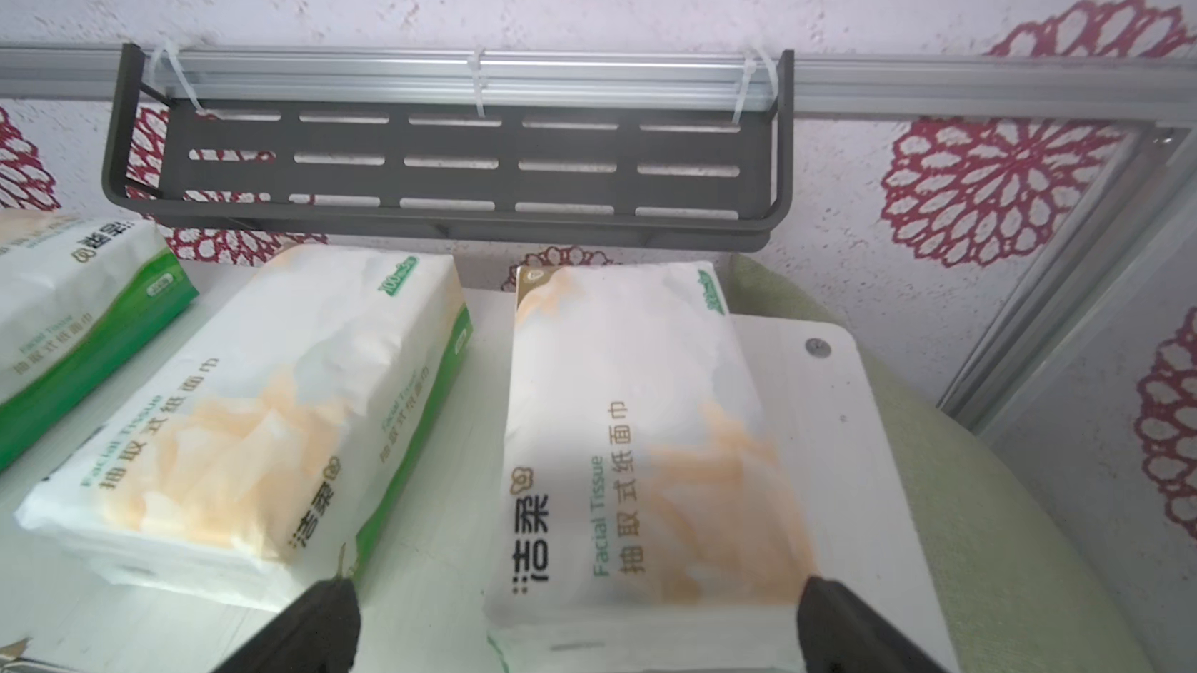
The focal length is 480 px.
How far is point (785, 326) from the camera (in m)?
0.258
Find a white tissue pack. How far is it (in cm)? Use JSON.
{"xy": [233, 487], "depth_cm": 13.6}
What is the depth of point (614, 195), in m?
0.357
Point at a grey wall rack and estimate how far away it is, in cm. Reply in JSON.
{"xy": [656, 178], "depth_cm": 35.6}
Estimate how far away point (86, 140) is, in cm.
46.3
